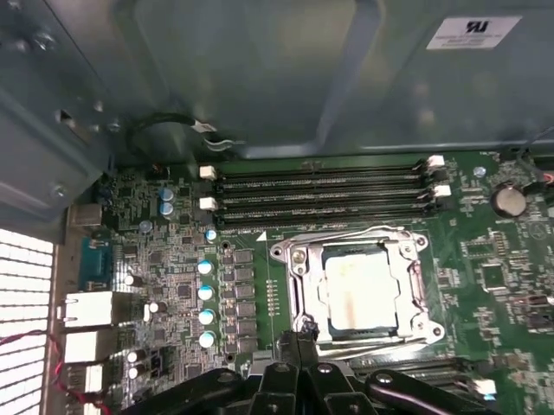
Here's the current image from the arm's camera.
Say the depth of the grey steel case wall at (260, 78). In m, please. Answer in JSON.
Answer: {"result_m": 0.157}
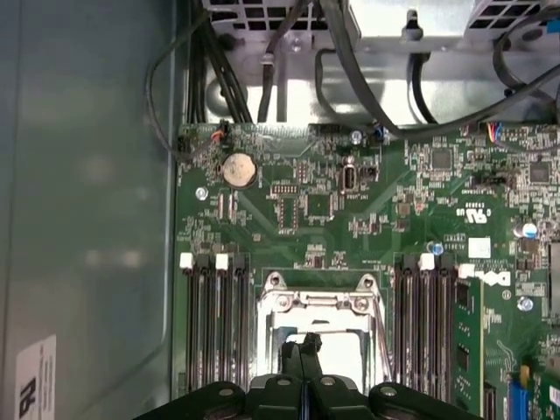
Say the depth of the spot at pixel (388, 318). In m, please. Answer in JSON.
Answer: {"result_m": 0.207}
